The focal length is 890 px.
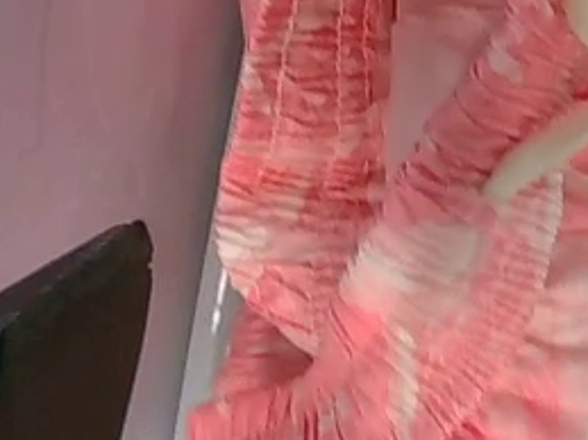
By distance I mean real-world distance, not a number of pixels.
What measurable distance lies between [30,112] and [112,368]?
0.341ft

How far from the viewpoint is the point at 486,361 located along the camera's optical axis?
0.188 meters

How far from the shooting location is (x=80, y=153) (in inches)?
9.61

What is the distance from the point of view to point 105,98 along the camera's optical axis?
0.813 feet

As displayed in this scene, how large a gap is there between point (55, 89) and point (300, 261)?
78 mm

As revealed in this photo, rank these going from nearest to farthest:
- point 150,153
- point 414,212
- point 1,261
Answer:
point 414,212 → point 1,261 → point 150,153

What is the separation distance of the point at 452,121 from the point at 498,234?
0.025 m

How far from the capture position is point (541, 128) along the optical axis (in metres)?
0.177

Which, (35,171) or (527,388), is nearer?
(527,388)

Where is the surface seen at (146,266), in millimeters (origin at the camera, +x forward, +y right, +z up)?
(149, -23, -7)

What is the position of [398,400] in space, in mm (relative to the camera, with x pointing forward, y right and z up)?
(202, 24, -40)

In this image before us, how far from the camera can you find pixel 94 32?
0.231 meters

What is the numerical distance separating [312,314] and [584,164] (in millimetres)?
89

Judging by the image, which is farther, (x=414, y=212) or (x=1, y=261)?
(x=1, y=261)

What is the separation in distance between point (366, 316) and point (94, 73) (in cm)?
9.9

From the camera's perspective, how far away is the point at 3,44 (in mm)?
200

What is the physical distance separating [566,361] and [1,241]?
13.5 centimetres

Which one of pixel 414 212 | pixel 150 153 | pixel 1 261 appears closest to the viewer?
pixel 414 212

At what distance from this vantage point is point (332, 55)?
0.229 meters

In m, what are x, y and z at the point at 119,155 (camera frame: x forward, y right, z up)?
(0.265, -0.050, 0.019)

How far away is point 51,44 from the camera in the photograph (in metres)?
0.216

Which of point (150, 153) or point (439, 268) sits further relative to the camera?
point (150, 153)

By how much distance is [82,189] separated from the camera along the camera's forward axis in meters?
0.252
